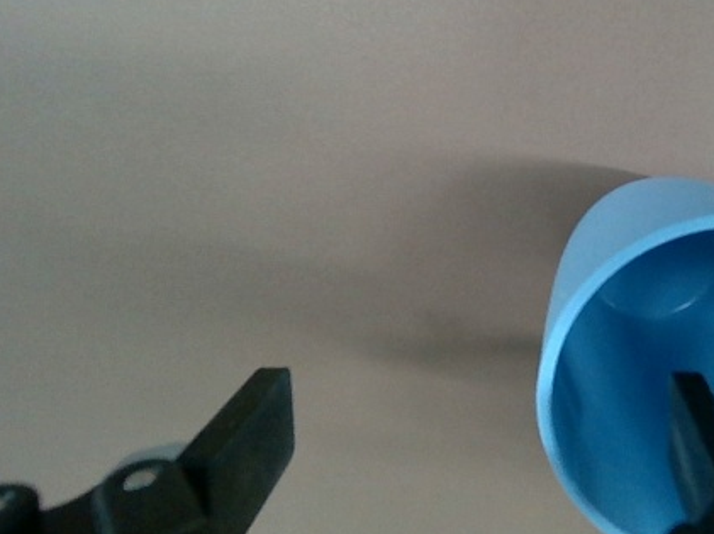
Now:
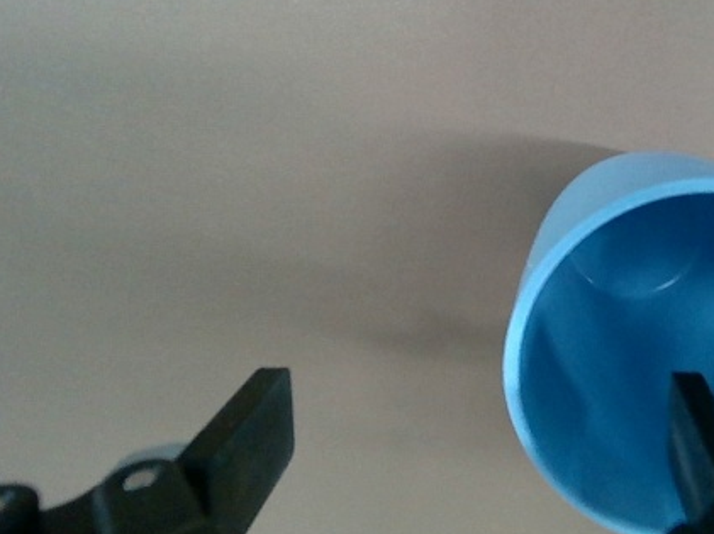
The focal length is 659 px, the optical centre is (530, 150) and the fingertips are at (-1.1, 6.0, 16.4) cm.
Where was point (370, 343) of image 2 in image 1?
[381, 348]
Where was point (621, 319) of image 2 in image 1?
[642, 340]
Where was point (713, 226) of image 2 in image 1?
out of view
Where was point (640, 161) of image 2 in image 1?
[663, 191]
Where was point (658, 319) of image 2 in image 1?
[679, 340]
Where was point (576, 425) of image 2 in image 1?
[596, 440]
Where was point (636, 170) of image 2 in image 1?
[661, 202]
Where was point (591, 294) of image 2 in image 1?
[612, 317]
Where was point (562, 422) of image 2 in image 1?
[583, 438]
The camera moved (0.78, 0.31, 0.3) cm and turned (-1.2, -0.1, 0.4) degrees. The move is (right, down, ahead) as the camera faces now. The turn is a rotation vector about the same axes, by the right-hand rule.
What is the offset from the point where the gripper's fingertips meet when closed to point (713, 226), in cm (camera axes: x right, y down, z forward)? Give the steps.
In image 1: out of view, so can't triangulate
Estimated depth ≈ 22.7 cm
Right of the camera = (x - centre x) × depth / focal length = (713 - 530) × 22.7 / 659 = 6.3 cm
Down from the camera = (y - centre y) × depth / focal length = (226 - 150) × 22.7 / 659 = 2.6 cm
From the fingertips = (right, down, depth) - fingertips = (6.3, 2.6, 22.7) - (-1.1, 6.0, 16.4) = (7.4, -3.4, 6.3) cm
Between the fingers? no
